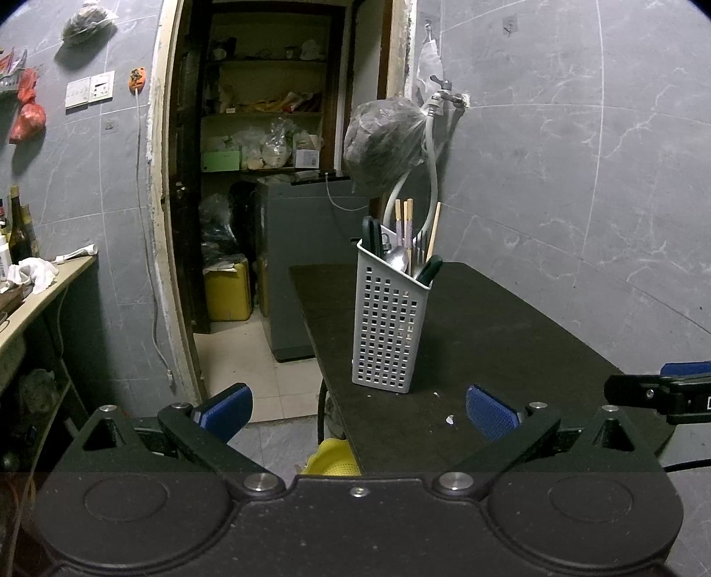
(1) Compute the depth of the chopsticks @ column 409, row 223 in camera coordinates.
A) 42.2 centimetres
B) 20.4 centimetres
Solution: A) 42.2 centimetres
(2) What is the depth value of the utensil basket @ column 390, row 326?
A) 12.4 centimetres
B) 36.1 centimetres
C) 61.7 centimetres
D) 21.2 centimetres
Solution: B) 36.1 centimetres
(3) I'd like the distance from the camera to point column 337, row 515.
A) 8.1 centimetres
B) 4.9 centimetres
C) 13.2 centimetres
Solution: B) 4.9 centimetres
(4) Point column 419, row 155 closer than point column 350, row 22?
A) No
B) Yes
Solution: B) Yes
(5) What depth would a depth sensor at the camera report for point column 350, row 282?
A) 44.6 centimetres
B) 70.7 centimetres
C) 28.2 centimetres
D) 112.1 centimetres
Solution: B) 70.7 centimetres
(6) what is distance of point column 581, row 114 to the camera
A) 95.1 centimetres
B) 45.9 centimetres
C) 22.1 centimetres
Solution: B) 45.9 centimetres
(7) Is the distance from the camera to point column 486, row 405 smaller than the distance from the camera to point column 545, row 379?
A) No
B) Yes
Solution: B) Yes
